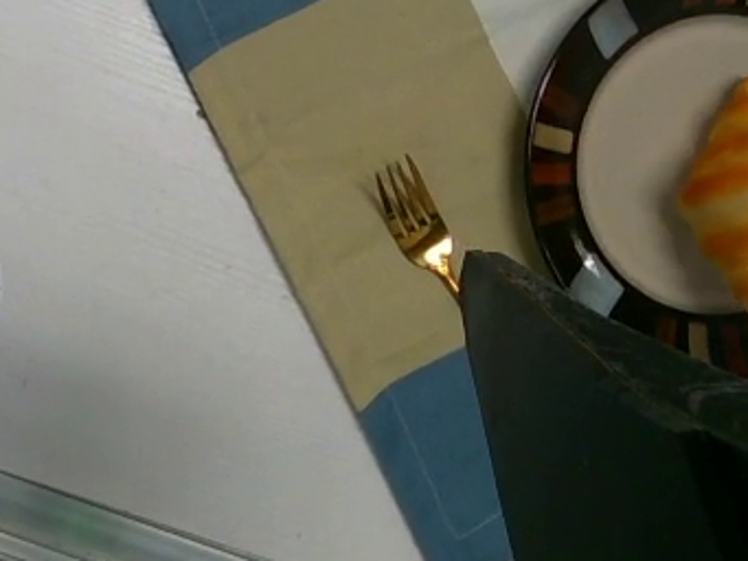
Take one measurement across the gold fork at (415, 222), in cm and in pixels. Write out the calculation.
Physical size ≈ 6.8 cm
Edge pixels: (388, 167), (444, 282)
Apparent size = √((444 - 388)² + (282 - 167)²) = 128 px
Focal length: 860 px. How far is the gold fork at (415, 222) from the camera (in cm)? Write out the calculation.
Depth = focal length × physical size / apparent size = 860 × 6.8 / 128 = 45.7 cm
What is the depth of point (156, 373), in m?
0.45
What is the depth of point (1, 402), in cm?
43.9
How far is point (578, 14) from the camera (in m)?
0.46
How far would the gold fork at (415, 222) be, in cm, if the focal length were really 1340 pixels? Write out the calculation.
Depth = focal length × physical size / apparent size = 1340 × 6.8 / 128 = 71.2 cm
